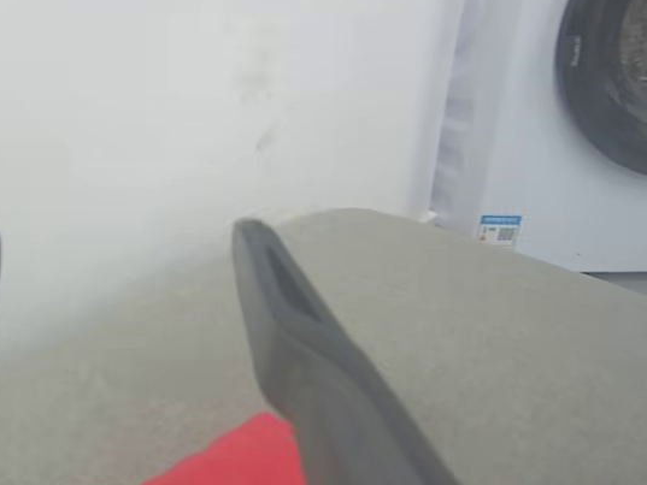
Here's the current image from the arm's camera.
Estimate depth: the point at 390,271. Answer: 0.557 m from the camera.
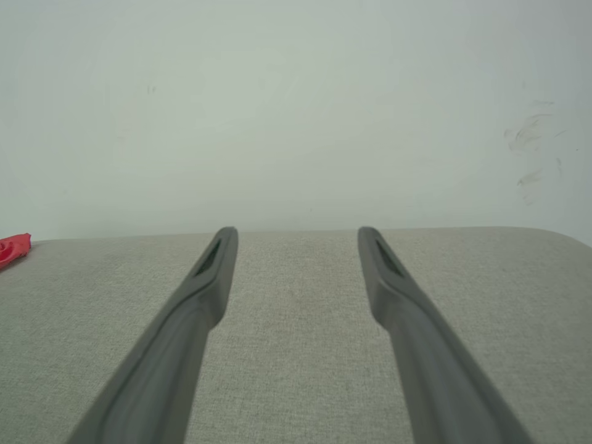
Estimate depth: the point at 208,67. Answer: 0.575 m from the camera.
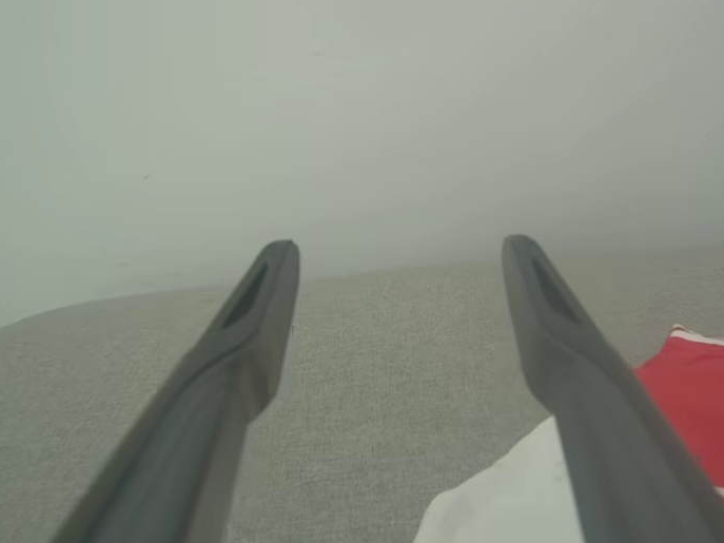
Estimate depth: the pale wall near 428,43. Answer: 0.498 m from the camera.
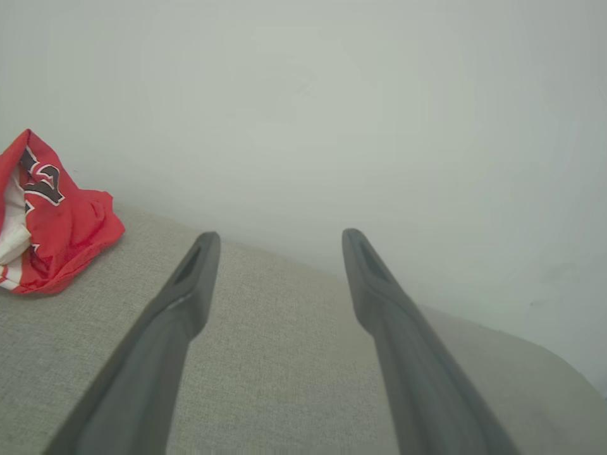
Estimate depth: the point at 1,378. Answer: 0.207 m from the camera.
